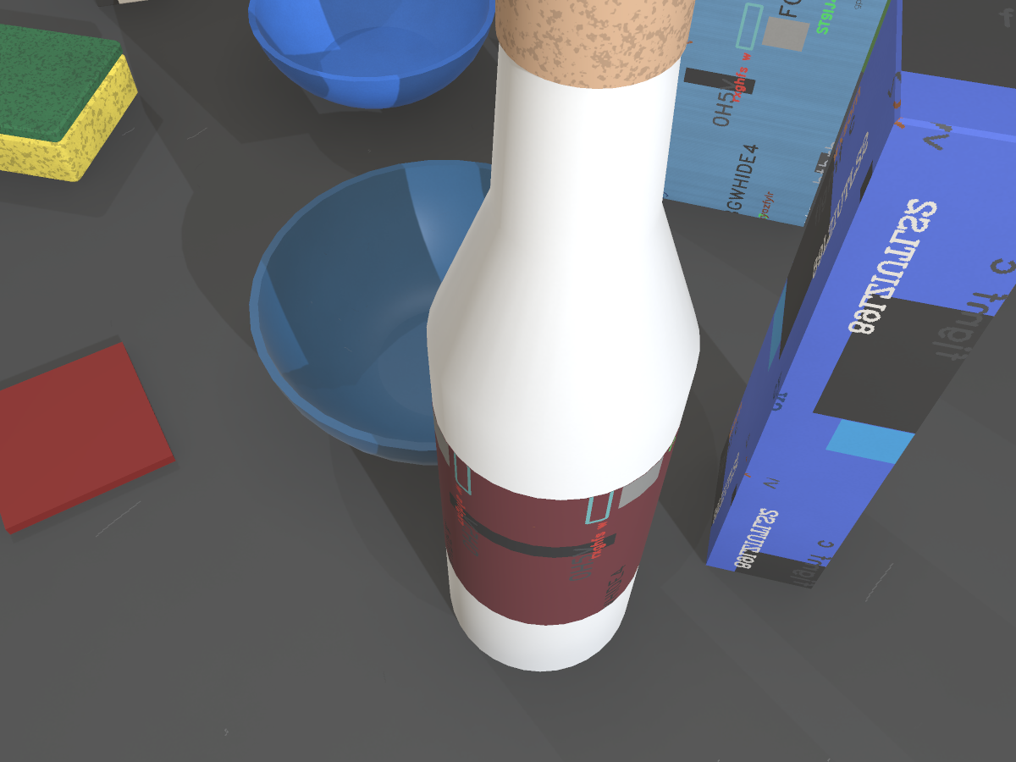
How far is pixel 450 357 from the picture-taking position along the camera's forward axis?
0.20 meters

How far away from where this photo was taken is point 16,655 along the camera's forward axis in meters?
0.31

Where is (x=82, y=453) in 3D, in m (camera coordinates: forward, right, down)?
(0.348, -0.153, 0.026)

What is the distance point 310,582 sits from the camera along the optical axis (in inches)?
12.79

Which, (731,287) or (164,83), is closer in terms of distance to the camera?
(731,287)

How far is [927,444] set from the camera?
35.9cm

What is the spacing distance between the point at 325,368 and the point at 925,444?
0.23 metres

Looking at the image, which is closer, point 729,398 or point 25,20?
point 729,398

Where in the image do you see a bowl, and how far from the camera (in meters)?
(372, 46), 0.486 meters

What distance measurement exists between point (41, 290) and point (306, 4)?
0.19m

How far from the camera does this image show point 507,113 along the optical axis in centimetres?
15.6

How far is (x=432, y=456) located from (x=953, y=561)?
0.599ft

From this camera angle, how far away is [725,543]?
12.38 inches

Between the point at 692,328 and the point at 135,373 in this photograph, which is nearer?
the point at 692,328

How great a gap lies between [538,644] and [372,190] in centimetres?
18.5

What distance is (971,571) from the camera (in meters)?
0.33

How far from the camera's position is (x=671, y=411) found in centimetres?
20.4

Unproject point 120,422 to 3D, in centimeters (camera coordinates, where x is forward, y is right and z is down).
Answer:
(35.6, -14.2, 1.5)
